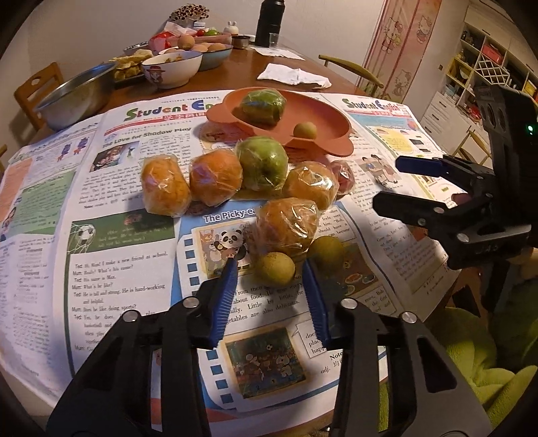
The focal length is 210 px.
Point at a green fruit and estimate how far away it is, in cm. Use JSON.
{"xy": [262, 157], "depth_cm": 14.6}
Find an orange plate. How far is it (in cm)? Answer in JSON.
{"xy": [333, 125], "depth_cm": 24.4}
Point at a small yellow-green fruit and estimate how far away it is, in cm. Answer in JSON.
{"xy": [328, 252], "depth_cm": 12.1}
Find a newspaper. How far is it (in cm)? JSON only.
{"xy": [113, 258], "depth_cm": 11.6}
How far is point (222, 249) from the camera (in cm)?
13.7
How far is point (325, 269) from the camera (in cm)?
12.0
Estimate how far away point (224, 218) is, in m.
0.15
